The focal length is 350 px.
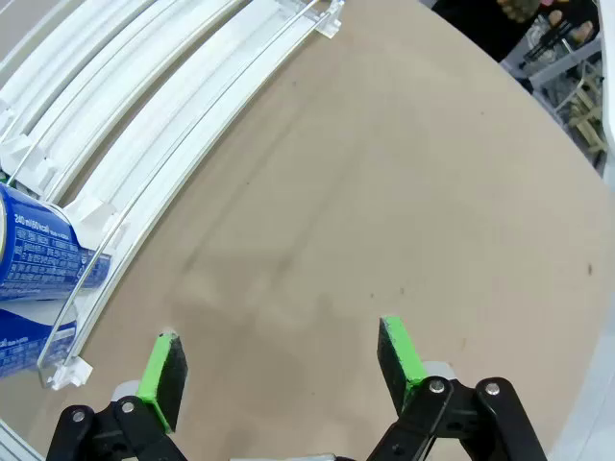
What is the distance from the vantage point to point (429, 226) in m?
0.28

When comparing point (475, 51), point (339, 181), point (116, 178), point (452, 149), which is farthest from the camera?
point (475, 51)

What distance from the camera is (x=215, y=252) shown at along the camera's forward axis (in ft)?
0.80

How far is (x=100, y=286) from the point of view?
0.21m

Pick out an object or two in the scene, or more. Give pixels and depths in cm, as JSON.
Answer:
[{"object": "rack", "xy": [174, 107], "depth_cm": 24.4}, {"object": "blue can", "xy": [34, 254], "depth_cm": 11.6}]

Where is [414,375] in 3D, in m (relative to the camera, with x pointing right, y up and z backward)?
(0.033, -0.042, -0.098)

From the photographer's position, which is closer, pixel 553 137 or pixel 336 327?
pixel 336 327

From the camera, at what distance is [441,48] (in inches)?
12.68

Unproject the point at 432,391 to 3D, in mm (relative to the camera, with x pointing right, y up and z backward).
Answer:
(35, -43, -87)

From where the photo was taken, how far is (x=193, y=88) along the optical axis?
0.25m

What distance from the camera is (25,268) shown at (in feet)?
0.36

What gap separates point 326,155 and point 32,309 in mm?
232

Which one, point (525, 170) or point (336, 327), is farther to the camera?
point (525, 170)

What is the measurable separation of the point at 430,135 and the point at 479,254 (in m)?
0.12

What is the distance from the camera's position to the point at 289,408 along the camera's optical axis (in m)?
0.24

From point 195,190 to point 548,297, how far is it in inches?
14.19

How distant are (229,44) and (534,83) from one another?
225.6 cm

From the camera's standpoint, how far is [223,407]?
22.9 cm
